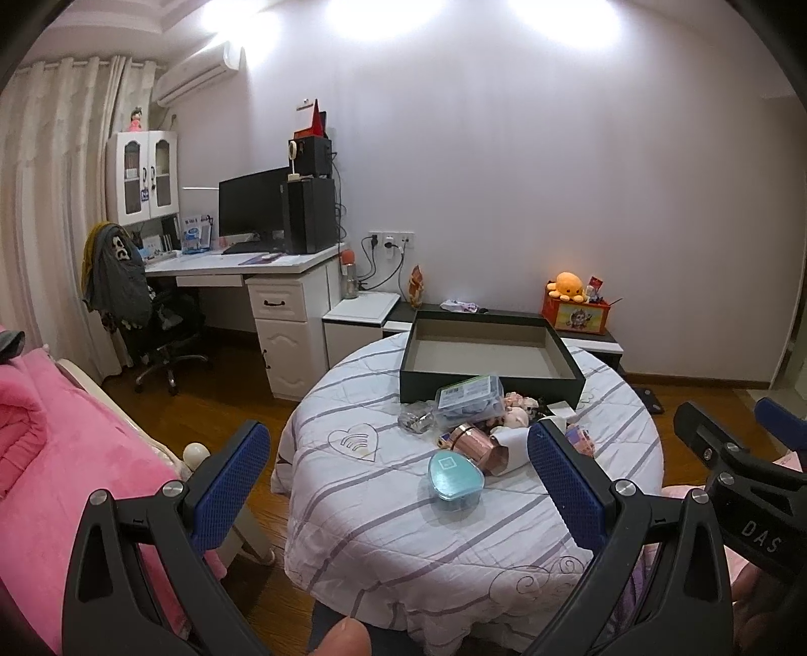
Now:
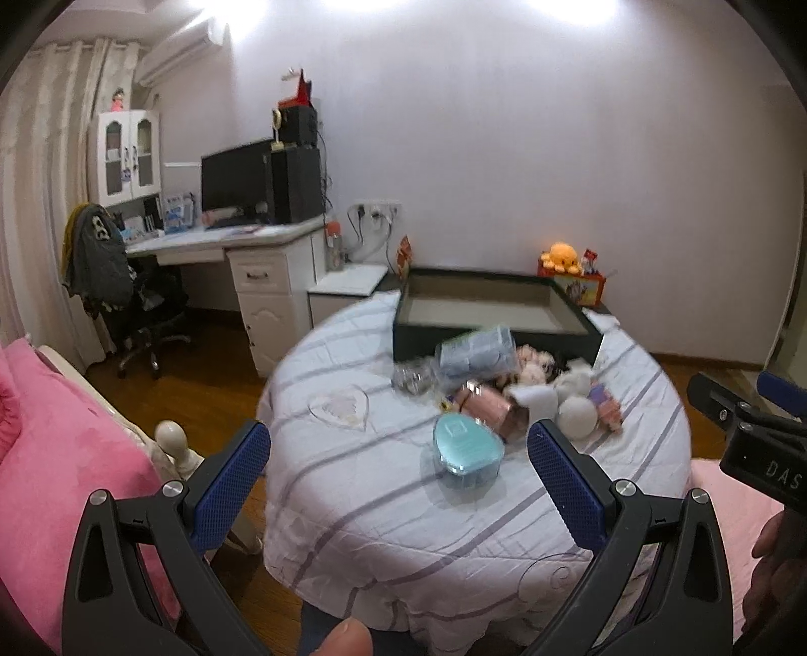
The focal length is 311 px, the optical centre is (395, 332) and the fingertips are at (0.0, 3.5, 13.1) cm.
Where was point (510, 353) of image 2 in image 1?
[497, 401]
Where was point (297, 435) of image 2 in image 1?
[318, 463]
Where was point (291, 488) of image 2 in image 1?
[313, 506]
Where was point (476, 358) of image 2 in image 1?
[469, 404]
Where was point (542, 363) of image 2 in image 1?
[527, 407]
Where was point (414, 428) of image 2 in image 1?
[415, 460]
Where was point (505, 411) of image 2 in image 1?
[489, 450]
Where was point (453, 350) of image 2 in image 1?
[450, 396]
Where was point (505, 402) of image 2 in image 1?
[489, 443]
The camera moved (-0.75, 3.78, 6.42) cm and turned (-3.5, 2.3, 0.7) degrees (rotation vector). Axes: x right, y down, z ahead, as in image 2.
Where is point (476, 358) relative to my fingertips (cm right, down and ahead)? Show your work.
Same point in image 1: (469, 404)
Lens distortion: too large to triangulate
Depth by eye ≈ 31.7 cm
Right of the camera ≈ 8.5 cm
Down from the camera ≈ 2.7 cm
Offset = (right, down, depth) − fingertips = (8.5, 2.7, 31.7) − (0.0, 3.5, 13.1) = (8.5, -0.8, 18.6) cm
Between the fingers? no
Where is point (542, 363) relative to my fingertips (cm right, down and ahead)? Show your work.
Same point in image 1: (527, 407)
Lens distortion: small
Corrected for the turn = (527, 407) rotated by (3.5, -2.3, -0.7) degrees = (512, 385)
Parallax in x = 512 − 542 = -30 px
Pixels from centre = 512 − 395 = 117 px
Depth = (focal length × move right − pixels from centre × move ahead) ÷ parallax = (311 × (-0.75) − 117 × 6.42) ÷ (-30) = (-233.25 − 751.14) ÷ (-30) = -984.39 ÷ (-30) = 32.8 cm
Right of the camera ≈ 16.9 cm
Down from the camera ≈ 3.6 cm
Offset = (right, down, depth) − fingertips = (16.9, 3.6, 32.8) − (0.0, 3.5, 13.1) = (16.9, 0.1, 19.7) cm
Between the fingers? no
